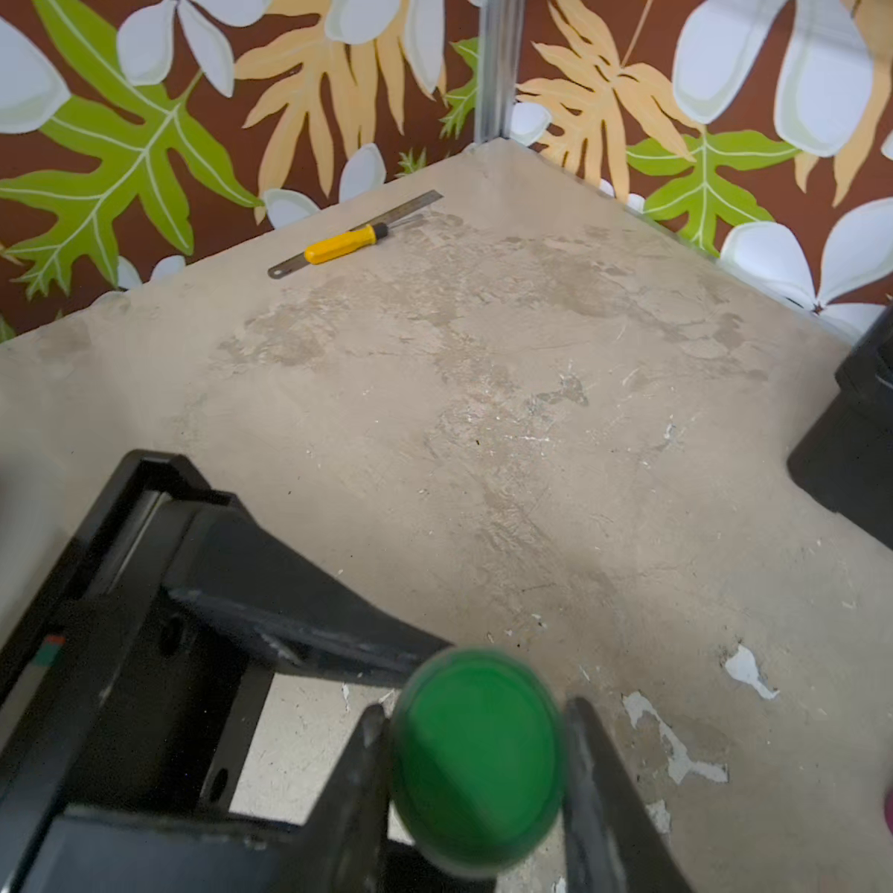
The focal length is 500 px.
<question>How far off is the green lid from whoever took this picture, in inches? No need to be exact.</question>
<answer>I'd say 3 inches.</answer>
